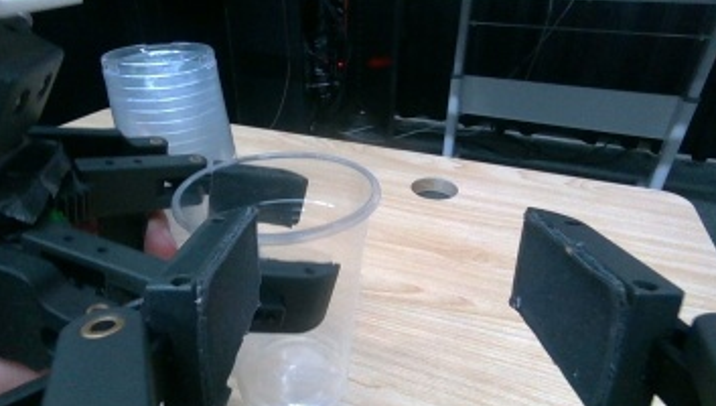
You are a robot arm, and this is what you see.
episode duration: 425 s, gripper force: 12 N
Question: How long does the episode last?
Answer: 425 s

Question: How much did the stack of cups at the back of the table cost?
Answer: I can't tell the price from the photo.

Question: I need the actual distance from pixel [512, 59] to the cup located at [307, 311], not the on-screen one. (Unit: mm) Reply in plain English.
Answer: The real-world distance between pixel [512, 59] and the cup located at [307, 311] is approximately 1925 millimetres.

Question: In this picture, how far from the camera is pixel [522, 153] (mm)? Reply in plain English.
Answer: Pixel [522, 153] appears at a camera distance of 2007 millimetres.

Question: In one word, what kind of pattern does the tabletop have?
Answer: Woodgrain

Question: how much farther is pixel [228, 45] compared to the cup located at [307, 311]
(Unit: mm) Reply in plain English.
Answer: Pixel [228, 45] is farther from the camera than the cup located at [307, 311] by 1606 millimetres.

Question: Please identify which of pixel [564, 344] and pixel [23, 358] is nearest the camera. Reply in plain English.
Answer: Of pixel [564, 344] and pixel [23, 358], the camera is closer to pixel [564, 344].

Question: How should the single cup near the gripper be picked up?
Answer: Gently, without squeezing too hard.

